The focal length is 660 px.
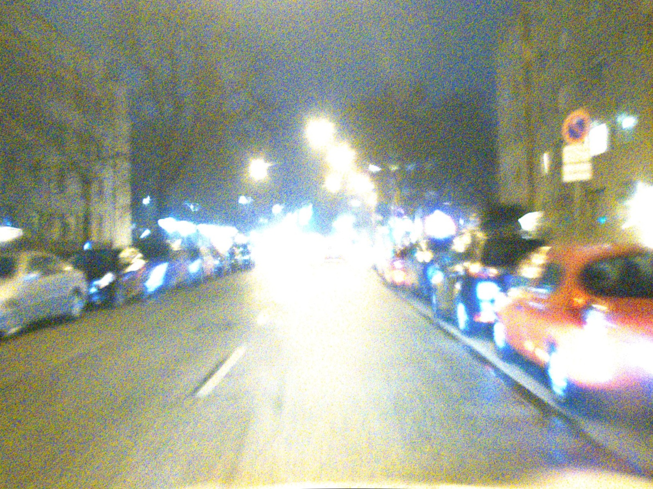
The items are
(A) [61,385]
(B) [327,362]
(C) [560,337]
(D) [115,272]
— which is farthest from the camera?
(D) [115,272]

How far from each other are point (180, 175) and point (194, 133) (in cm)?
291

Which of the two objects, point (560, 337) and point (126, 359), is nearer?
point (560, 337)

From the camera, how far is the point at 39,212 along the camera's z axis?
42.8 m

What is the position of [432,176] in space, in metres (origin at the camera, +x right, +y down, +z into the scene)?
(5.31, -3.24, 32.83)

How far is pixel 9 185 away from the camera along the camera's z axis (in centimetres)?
3849

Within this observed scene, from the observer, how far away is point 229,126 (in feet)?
125

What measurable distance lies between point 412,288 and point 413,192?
12.4m

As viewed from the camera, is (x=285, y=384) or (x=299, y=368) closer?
(x=285, y=384)

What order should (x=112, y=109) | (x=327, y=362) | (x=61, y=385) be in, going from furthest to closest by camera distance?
(x=112, y=109)
(x=327, y=362)
(x=61, y=385)

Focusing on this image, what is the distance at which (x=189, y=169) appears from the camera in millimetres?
42482

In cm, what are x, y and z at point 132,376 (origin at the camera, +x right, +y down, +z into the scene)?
(-224, 146, 772)

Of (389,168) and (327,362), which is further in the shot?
(389,168)

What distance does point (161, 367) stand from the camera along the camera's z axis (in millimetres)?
8024

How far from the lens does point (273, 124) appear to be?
38019 mm

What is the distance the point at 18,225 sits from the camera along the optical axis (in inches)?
1553

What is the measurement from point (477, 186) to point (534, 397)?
31.1 meters

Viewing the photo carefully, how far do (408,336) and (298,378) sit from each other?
3.54 metres

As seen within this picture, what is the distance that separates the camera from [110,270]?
53.0 feet

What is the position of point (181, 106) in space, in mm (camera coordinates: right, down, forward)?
(-8179, -7418, 37448)

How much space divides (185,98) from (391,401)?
35213mm

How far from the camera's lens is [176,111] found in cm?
3756

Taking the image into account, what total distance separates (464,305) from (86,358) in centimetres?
590
